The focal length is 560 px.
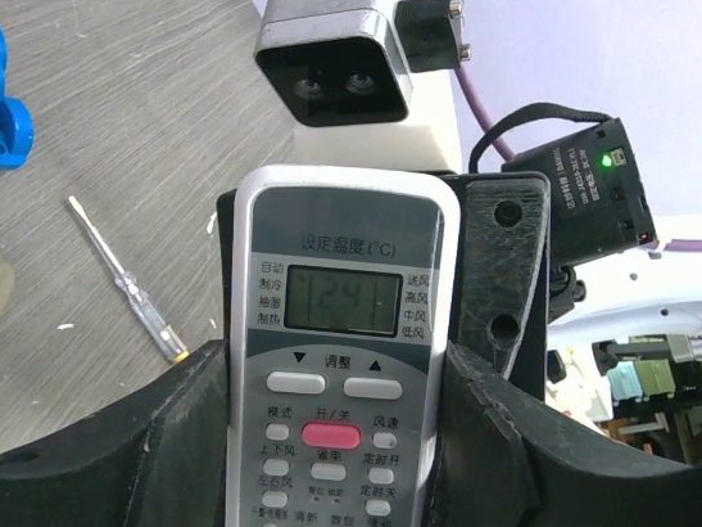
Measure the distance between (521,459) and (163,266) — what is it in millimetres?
374

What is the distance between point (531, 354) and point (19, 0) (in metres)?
0.396

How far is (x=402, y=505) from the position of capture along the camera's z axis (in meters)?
0.128

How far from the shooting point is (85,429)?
8.1cm

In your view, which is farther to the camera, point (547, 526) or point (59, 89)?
point (59, 89)

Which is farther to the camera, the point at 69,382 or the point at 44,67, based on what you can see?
the point at 44,67

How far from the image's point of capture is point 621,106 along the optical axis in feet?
2.105

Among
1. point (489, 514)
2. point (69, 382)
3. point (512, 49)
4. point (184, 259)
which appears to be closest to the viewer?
point (489, 514)

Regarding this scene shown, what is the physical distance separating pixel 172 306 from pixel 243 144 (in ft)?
0.666

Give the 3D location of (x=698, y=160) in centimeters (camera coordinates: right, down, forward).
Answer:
(40.9, -12.1, 66.0)

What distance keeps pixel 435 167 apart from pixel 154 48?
0.350 meters

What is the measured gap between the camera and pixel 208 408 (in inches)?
4.47

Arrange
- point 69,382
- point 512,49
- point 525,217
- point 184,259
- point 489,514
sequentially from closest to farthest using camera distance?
point 489,514
point 525,217
point 69,382
point 184,259
point 512,49

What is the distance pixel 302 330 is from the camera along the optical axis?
0.125 m

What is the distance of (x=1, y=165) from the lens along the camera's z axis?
306 mm

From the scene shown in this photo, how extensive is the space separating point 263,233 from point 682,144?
67.9cm

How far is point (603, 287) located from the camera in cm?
34.1

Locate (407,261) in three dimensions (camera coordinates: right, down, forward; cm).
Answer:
(1.2, 0.0, 12.3)

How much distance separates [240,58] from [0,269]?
376mm

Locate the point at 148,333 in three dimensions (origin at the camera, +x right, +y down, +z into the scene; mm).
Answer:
(-140, 48, 378)

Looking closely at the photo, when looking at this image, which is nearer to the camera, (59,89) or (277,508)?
(277,508)

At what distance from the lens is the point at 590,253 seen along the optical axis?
23.9cm

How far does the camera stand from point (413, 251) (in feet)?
0.402
